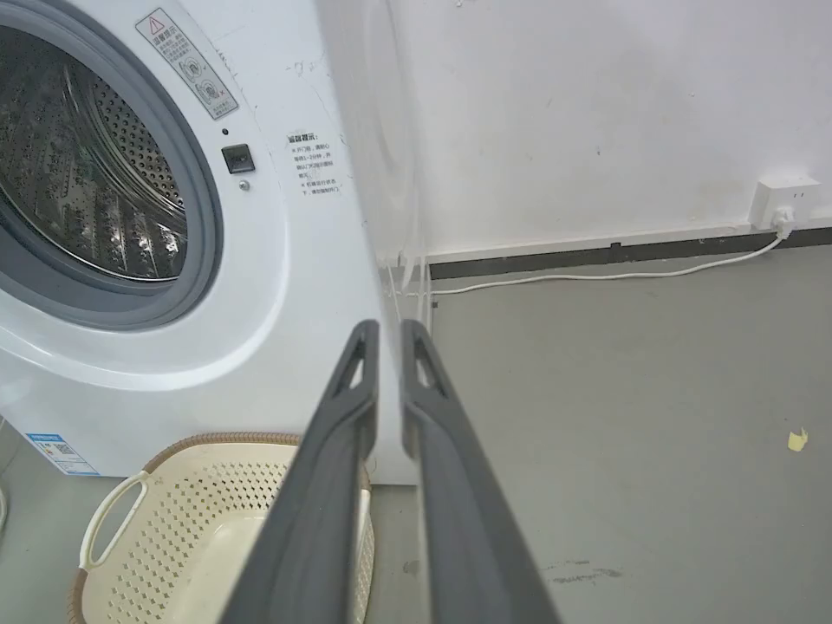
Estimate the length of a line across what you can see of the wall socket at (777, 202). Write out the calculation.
Actual size ~ 11.0 cm
Opposite edges: (752, 202), (816, 202)
Size in pixels = 816 - 752 = 64 px
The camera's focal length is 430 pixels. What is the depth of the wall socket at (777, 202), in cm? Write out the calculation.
Depth = focal length * actual size / size in pixels = 430 * 11.0 / 64 = 73.9 cm
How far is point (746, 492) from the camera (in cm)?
50.9
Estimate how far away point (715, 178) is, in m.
0.786
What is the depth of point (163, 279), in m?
0.545
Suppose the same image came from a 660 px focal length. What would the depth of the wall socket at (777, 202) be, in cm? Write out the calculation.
Depth = focal length * actual size / size in pixels = 660 * 11.0 / 64 = 113.4 cm
